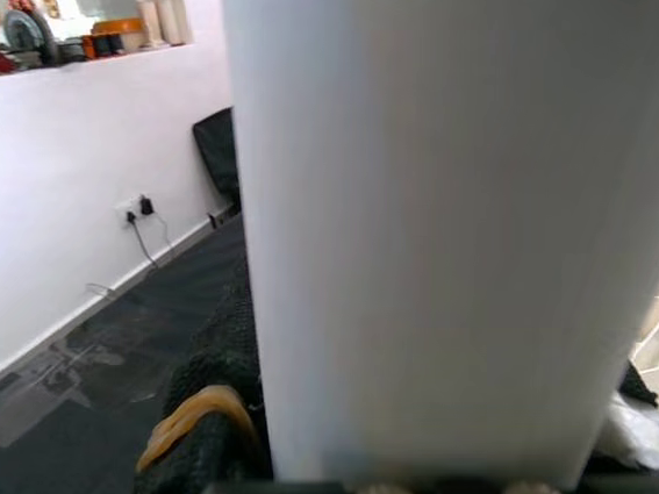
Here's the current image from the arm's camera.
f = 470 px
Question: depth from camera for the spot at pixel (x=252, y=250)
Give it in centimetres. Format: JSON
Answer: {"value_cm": 6.1}

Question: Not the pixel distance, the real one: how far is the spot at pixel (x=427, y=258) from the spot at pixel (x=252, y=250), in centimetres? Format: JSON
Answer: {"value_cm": 2.3}

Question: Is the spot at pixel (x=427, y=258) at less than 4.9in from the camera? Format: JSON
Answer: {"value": true}

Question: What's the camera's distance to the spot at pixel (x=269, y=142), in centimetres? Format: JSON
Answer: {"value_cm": 5.2}

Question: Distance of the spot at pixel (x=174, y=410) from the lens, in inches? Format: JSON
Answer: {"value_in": 3.0}

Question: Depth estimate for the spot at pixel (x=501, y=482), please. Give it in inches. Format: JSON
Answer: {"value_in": 2.6}

